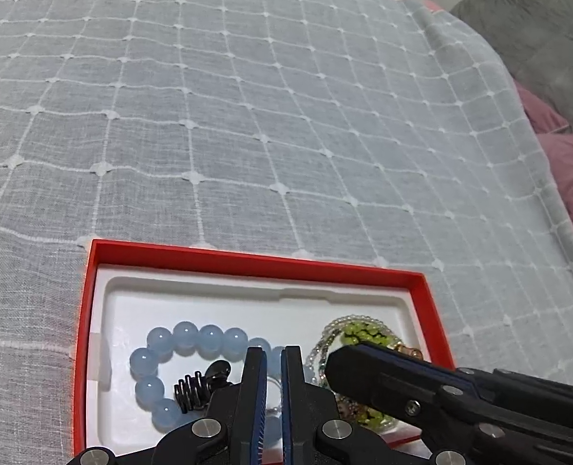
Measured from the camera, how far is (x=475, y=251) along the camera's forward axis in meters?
0.360

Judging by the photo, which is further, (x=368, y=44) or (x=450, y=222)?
(x=368, y=44)

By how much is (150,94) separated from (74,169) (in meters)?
0.134

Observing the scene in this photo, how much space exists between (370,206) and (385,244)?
0.153 feet

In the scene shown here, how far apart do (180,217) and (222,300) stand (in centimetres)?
9.3

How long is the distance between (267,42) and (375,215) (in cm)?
36.1

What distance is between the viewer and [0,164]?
20.0cm

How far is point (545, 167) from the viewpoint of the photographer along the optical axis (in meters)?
0.503

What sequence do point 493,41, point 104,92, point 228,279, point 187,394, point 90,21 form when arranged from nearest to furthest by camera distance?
point 187,394 < point 228,279 < point 104,92 < point 90,21 < point 493,41

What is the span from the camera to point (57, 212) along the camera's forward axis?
0.650 ft

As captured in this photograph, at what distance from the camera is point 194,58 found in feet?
1.368

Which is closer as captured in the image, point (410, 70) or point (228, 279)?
point (228, 279)

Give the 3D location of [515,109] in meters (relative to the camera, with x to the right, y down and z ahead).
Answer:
(0.434, -0.242, 0.551)

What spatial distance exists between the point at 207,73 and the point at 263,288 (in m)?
0.332

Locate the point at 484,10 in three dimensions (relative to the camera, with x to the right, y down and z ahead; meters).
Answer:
(0.804, -0.919, 1.086)

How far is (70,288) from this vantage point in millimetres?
171

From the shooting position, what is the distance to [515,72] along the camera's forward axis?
96.5 cm

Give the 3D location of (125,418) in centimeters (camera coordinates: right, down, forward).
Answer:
(-6.2, 7.1, 11.5)

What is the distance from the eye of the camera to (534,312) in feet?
1.090

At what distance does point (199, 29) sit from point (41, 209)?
410 millimetres

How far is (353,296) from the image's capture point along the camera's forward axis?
190 mm

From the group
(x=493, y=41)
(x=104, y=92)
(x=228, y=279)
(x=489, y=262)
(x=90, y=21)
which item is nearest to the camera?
(x=228, y=279)

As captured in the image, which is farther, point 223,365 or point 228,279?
point 228,279
